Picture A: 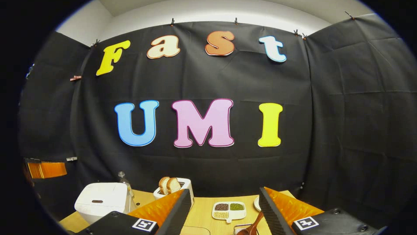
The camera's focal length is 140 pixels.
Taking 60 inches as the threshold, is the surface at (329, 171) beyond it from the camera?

No.

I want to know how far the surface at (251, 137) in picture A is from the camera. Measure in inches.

31.7

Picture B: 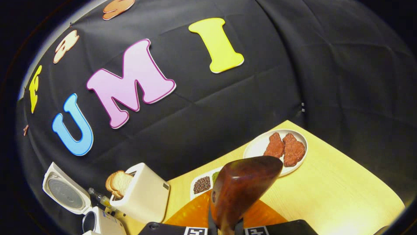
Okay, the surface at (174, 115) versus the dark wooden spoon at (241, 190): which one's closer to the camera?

dark wooden spoon at (241, 190)

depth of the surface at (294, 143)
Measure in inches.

13.4

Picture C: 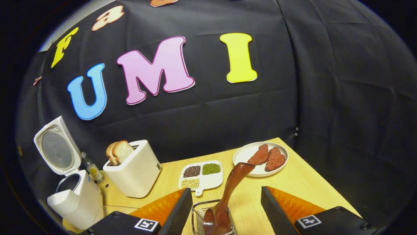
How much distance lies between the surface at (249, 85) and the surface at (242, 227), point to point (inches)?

26.1

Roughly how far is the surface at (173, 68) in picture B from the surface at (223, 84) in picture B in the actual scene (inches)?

8.8

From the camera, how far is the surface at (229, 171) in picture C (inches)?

17.5

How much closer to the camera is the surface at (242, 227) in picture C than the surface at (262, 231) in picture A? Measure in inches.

4.6

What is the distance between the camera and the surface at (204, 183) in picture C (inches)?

15.7

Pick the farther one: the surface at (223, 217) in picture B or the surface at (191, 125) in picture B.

surface at (191, 125) in picture B

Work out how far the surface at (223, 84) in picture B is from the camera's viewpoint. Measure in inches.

22.7

